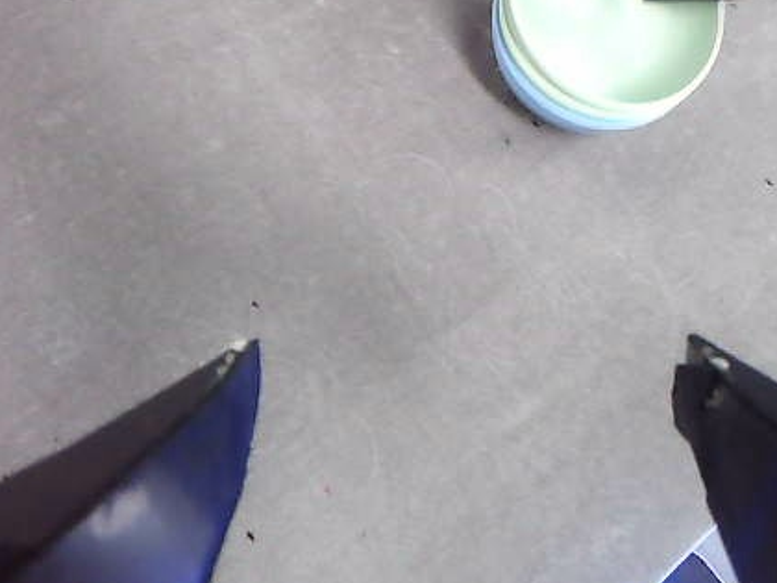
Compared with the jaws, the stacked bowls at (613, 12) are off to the right.
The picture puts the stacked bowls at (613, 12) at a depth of fifty-five centimetres.
